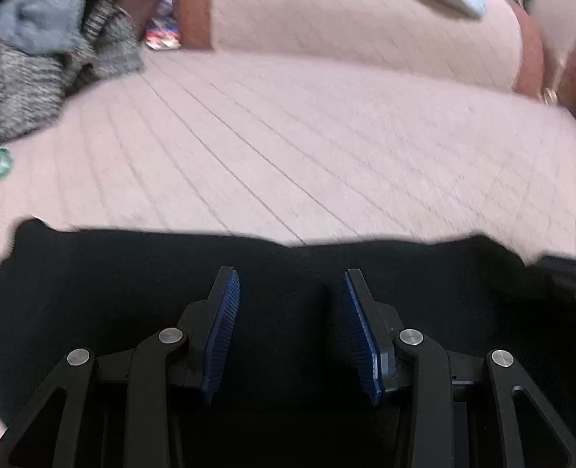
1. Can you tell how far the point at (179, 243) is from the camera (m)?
0.138 meters.
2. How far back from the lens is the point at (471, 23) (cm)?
40.8 centimeters.
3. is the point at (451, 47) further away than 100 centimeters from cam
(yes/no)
No.
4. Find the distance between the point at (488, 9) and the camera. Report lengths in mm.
396 millimeters.
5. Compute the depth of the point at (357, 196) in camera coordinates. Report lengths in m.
0.227 meters.
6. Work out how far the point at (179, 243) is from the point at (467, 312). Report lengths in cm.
14.1 centimeters.
